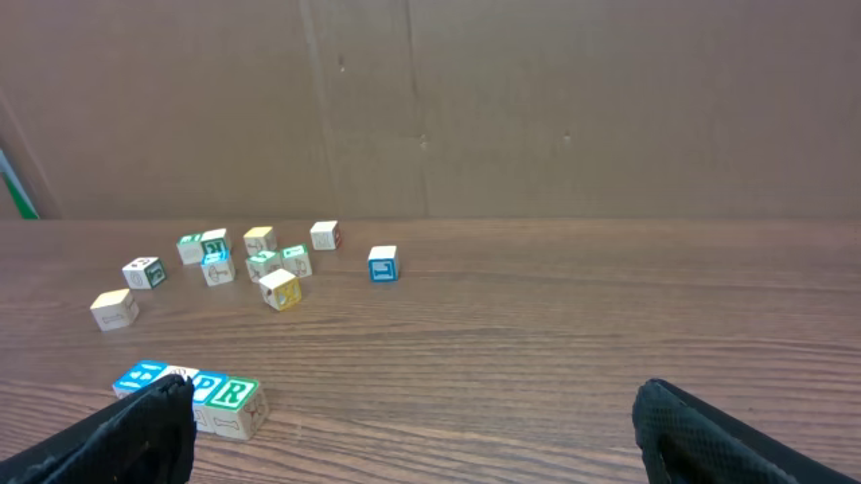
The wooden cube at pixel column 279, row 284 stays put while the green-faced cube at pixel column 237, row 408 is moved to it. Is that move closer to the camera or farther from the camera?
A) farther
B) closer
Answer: A
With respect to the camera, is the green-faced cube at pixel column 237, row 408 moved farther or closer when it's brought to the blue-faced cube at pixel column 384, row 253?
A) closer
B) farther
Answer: B
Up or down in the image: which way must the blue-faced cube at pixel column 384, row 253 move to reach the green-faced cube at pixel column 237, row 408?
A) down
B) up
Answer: A
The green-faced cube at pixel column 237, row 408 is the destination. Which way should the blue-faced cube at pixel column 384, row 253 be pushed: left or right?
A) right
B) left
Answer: B
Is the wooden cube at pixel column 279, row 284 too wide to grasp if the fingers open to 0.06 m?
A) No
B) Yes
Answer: A
